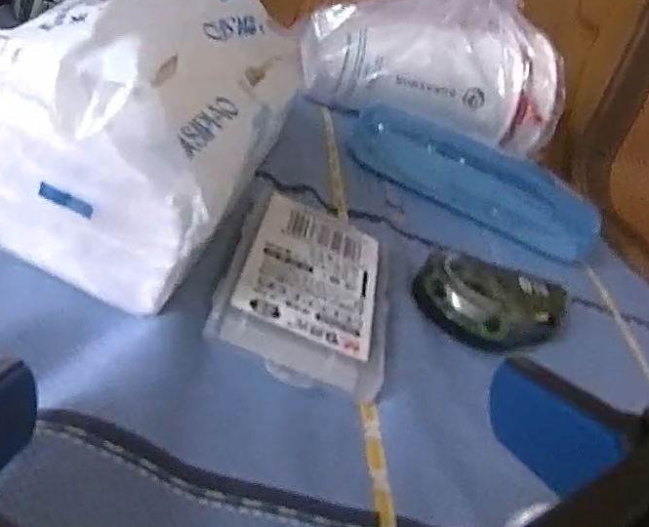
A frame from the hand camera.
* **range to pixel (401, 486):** 7.8 in
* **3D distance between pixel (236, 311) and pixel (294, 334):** 0.7 in
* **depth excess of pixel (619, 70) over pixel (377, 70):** 3.6 in
